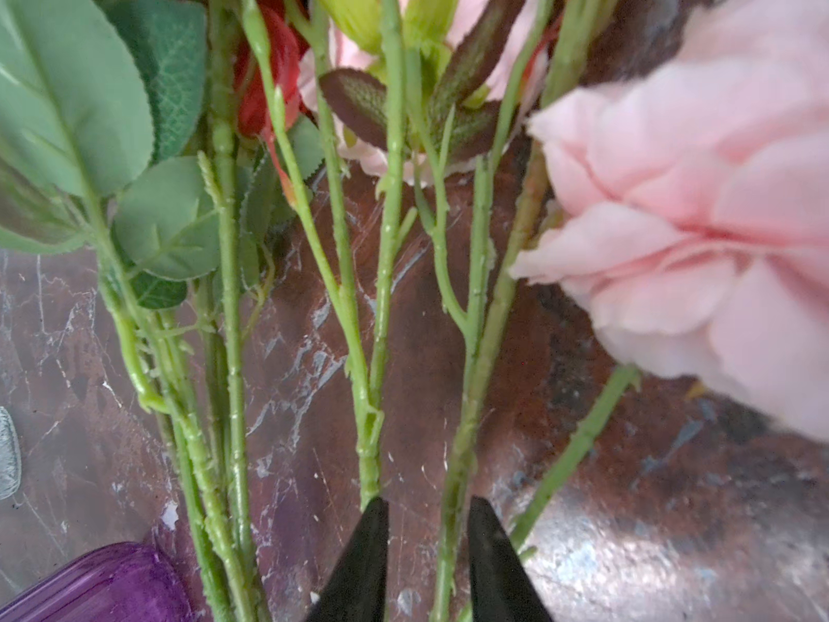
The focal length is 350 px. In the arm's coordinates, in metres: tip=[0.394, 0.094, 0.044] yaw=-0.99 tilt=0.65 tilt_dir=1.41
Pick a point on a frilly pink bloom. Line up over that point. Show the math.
Frilly pink bloom: at (739, 251)
Spot straight below the gripper: (436, 495)
Gap right in the picture: about 0.062 m
Gap up in the picture: about 0.061 m
Picture right, in the arm's axes = (cos(yaw), sin(yaw)) = (cos(-0.99), sin(-0.99)) = (0.549, -0.836)
Picture up, in the arm's axes = (-sin(yaw), cos(yaw)) = (0.836, 0.549)
Move = gap right * picture right + gap up * picture up = 0.062 * (0.549, -0.836) + 0.061 * (0.836, 0.549) = (0.085, -0.018) m
Target = tip + move = (0.394, 0.094) + (0.085, -0.018) = (0.479, 0.076) m
Length of the move = sqrt(0.085^2 + (-0.018)^2) = 0.087 m
Lined up already (within 0.02 m)? 0.087 >= 0.02, so no
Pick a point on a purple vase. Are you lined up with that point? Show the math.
Purple vase: at (120, 584)
Spot straight below the gripper: (436, 495)
Gap right in the picture: about -0.196 m
Gap up in the picture: about -0.095 m
Picture right, in the arm's axes = (cos(yaw), sin(yaw)) = (cos(-0.99), sin(-0.99)) = (0.549, -0.836)
Picture up, in the arm's axes = (-sin(yaw), cos(yaw)) = (0.836, 0.549)
Move = gap right * picture right + gap up * picture up = -0.196 * (0.549, -0.836) + (-0.095) * (0.836, 0.549) = (-0.187, 0.112) m
Target = tip + move = (0.394, 0.094) + (-0.187, 0.112) = (0.207, 0.206) m
Length of the move = sqrt((-0.187)^2 + 0.112^2) = 0.218 m
Lined up (within 0.02 m)? 0.218 >= 0.02, so no
